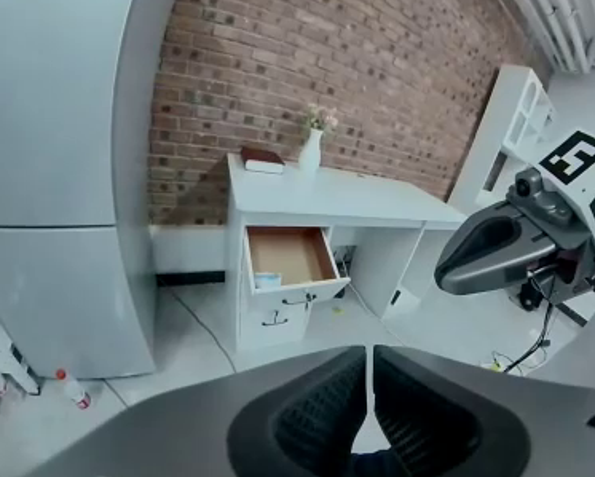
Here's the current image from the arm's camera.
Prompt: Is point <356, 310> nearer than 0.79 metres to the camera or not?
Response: no

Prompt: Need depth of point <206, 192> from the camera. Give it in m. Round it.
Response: approx. 1.4 metres

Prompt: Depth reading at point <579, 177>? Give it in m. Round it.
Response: approx. 0.1 metres

